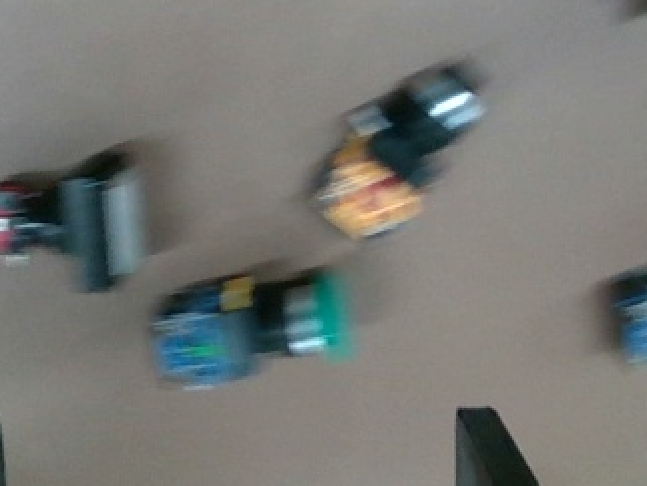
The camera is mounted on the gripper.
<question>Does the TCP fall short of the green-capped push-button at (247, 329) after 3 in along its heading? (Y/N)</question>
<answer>Y</answer>
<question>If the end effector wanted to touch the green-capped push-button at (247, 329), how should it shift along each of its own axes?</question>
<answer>0.1 in to the left, 1.3 in down and 5.8 in forward</answer>
